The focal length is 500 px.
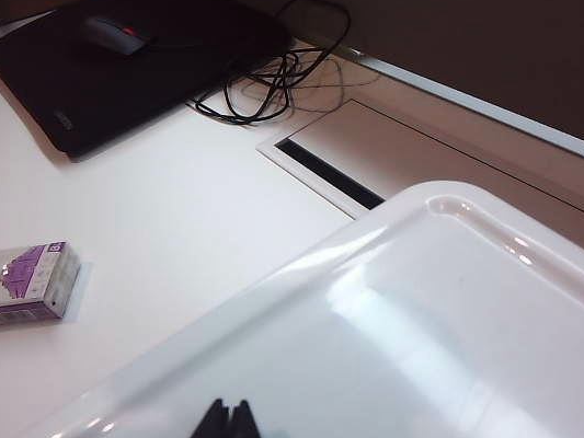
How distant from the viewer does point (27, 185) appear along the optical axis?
1.532ft

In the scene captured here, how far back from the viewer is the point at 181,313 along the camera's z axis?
0.331 m

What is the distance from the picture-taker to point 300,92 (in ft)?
1.662

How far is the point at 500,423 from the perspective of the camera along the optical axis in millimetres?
237

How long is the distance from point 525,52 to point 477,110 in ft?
0.273

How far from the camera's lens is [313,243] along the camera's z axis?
1.164ft

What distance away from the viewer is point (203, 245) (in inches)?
14.71

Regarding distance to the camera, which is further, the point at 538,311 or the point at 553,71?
the point at 553,71

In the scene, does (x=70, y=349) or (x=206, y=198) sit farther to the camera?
(x=206, y=198)

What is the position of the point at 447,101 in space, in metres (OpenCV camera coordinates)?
(0.139, -0.105, 0.452)

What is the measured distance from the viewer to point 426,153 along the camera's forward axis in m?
0.406

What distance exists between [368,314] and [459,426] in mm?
73

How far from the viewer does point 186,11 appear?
25.31 inches

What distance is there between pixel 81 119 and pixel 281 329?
1.094ft

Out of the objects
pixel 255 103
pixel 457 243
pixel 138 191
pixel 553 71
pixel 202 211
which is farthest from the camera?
pixel 255 103

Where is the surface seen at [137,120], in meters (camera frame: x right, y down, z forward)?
(-0.156, -0.099, 0.501)

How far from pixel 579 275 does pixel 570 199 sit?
8.3cm

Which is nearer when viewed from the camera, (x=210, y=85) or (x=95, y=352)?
(x=95, y=352)

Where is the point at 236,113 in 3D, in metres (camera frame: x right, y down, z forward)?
(-0.055, -0.104, 0.493)

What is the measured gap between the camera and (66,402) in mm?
297

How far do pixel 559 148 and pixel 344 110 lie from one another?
0.182 metres

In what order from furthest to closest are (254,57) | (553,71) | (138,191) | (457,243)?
(254,57) → (138,191) → (553,71) → (457,243)

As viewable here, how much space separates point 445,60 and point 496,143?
8.1 centimetres
